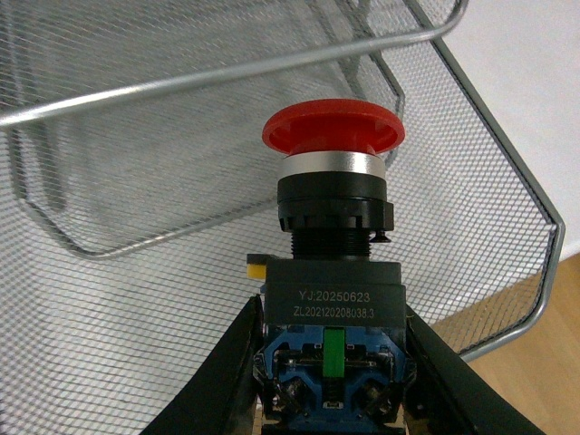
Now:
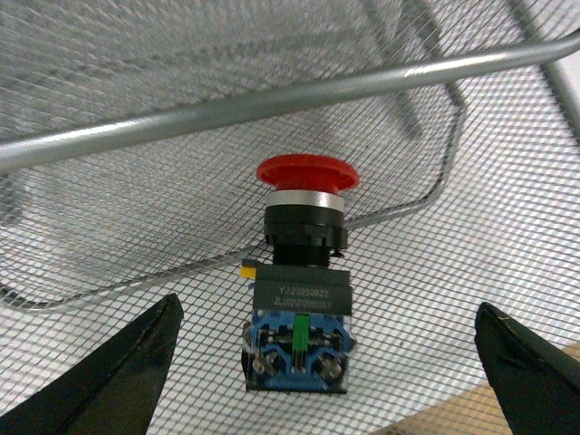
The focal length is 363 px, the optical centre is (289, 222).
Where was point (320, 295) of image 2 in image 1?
moved
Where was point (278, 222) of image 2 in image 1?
moved
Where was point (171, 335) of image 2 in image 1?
on the gripper
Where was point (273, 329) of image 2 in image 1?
moved
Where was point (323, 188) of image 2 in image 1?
moved
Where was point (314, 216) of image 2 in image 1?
moved
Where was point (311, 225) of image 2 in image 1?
moved
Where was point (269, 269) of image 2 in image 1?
moved
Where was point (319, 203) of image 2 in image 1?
moved
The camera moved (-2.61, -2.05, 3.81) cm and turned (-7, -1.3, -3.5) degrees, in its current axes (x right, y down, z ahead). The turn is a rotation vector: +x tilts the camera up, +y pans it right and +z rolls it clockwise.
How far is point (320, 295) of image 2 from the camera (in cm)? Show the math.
Match in image 1: it moved, so can't triangulate
Depth by eye ≈ 11.1 cm
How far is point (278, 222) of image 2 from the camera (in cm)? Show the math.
Match in image 1: it moved, so can't triangulate
Depth by eye ≈ 11.9 cm
